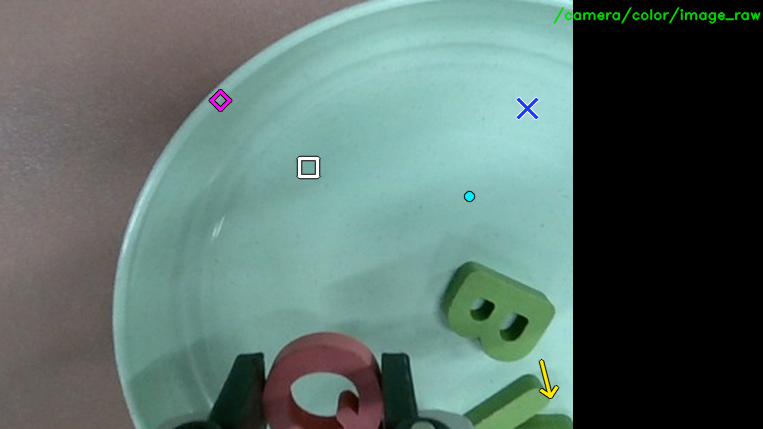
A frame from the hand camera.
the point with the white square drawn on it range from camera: 0.175 m
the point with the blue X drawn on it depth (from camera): 0.160 m
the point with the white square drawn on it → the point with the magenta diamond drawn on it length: 0.038 m
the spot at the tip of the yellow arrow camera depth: 0.189 m
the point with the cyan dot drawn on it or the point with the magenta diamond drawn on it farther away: The point with the cyan dot drawn on it
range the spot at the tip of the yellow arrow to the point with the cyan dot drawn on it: 0.076 m
